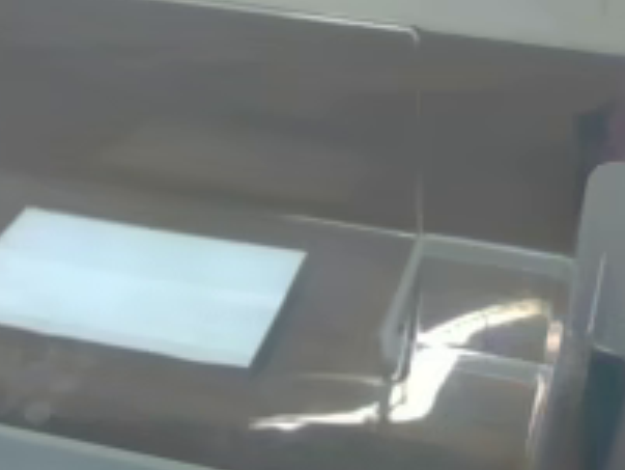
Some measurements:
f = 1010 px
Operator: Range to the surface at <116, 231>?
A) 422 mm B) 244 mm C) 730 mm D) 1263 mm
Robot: A
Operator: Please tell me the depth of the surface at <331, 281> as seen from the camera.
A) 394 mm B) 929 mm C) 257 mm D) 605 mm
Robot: A
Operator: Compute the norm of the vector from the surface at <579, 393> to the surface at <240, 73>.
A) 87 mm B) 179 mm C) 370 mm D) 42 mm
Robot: B
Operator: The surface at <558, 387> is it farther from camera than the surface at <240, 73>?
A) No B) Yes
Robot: A
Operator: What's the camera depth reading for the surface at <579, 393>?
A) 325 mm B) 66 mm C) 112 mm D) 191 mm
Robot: A
